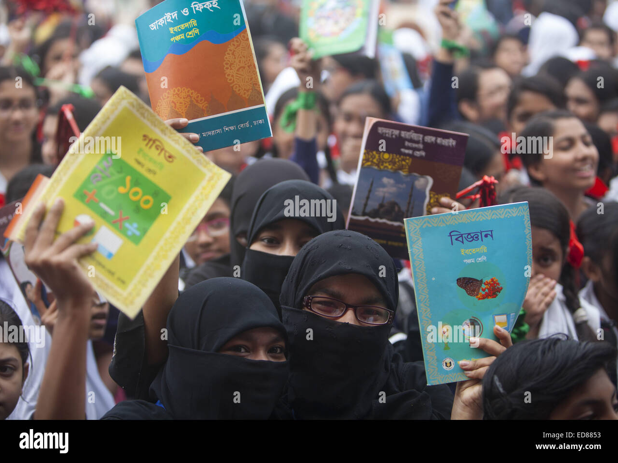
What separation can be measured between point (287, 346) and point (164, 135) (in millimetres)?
793

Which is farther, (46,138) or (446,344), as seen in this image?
(46,138)

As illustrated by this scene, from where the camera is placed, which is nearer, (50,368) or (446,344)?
(50,368)

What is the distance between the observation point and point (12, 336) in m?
2.50

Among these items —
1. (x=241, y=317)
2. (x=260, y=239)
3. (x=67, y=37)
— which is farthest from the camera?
(x=67, y=37)

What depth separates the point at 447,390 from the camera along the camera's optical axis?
2.39 meters

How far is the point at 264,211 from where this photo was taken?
274cm

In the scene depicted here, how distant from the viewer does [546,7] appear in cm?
839

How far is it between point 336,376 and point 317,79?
2101 millimetres

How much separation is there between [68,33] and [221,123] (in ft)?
18.0

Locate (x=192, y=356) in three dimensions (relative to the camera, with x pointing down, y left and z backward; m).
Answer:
(0.38, 0.35, -2.00)

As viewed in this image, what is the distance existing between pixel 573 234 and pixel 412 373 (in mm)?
1300

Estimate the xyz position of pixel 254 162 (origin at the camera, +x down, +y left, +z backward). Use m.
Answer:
(-0.35, 0.27, -3.34)

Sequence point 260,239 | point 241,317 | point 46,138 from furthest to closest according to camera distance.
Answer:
point 46,138 > point 260,239 > point 241,317

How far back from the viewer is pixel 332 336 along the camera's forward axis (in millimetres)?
2144

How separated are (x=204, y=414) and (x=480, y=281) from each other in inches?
38.2

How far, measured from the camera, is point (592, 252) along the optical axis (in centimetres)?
337

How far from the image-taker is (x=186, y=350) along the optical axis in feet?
6.59

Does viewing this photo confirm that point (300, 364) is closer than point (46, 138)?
Yes

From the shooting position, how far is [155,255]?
1667 mm

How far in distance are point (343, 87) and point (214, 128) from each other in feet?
14.7

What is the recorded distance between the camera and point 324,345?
2162mm

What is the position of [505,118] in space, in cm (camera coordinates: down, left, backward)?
(-93, -162, -545)
